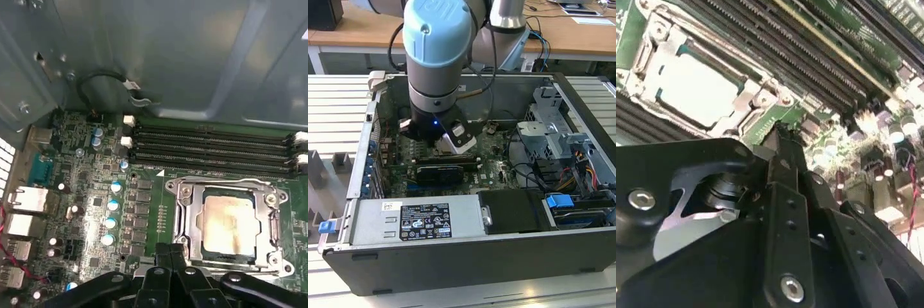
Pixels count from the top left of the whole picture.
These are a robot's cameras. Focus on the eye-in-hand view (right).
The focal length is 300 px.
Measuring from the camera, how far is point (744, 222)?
8.3 cm

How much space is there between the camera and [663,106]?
19.9cm

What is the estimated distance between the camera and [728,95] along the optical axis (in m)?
0.180

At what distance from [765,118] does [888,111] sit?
0.076 metres

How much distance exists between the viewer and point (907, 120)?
0.575 ft

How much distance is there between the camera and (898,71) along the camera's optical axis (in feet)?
0.520

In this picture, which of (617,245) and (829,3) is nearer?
(617,245)

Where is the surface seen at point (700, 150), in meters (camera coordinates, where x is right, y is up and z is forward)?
(-0.023, 0.001, 0.098)

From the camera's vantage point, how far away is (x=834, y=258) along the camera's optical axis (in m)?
0.083

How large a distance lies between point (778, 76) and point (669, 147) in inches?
3.91

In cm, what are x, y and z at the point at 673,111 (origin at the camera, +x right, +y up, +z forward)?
(-6.5, 2.9, 20.0)

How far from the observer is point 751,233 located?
0.080 meters

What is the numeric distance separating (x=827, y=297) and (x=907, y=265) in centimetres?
3.7

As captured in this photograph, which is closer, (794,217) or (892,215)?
(794,217)

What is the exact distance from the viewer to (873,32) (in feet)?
0.475

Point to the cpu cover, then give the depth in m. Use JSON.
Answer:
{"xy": [746, 100], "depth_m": 0.182}

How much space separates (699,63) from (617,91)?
75mm

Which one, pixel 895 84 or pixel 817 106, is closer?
pixel 895 84
